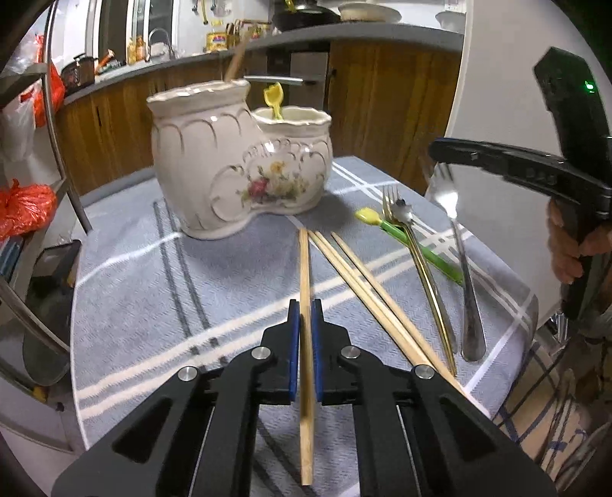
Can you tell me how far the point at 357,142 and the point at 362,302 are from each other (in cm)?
53.4

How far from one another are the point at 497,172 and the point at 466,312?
115 mm

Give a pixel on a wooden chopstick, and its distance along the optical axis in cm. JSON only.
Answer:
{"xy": [305, 275], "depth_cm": 18.3}

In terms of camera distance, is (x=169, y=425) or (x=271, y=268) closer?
(x=169, y=425)

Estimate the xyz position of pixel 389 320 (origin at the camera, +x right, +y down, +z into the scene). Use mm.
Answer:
(62, 50, 157)

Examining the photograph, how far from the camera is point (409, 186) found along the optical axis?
0.494 meters

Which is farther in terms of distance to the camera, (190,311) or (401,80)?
(401,80)

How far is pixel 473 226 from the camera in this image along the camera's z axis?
30.5cm

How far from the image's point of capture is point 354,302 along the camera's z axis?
0.556 ft

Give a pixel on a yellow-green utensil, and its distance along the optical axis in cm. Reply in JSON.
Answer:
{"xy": [438, 262], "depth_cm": 20.1}

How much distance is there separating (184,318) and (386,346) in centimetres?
14.2

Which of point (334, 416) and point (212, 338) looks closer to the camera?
point (334, 416)

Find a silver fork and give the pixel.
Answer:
(459, 245)

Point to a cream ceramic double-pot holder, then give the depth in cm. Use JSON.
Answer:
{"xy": [237, 161], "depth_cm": 16.4}

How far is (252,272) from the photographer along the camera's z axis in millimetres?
185

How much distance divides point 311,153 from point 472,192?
10.49 inches

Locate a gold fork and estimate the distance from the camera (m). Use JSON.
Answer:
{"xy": [417, 264], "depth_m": 0.199}

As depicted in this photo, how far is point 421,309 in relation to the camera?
0.166 meters

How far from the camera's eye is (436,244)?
224 mm

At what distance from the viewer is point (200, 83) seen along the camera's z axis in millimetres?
1112

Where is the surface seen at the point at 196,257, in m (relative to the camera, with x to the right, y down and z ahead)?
(-0.093, 0.006, 0.191)

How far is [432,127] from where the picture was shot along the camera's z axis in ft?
1.248
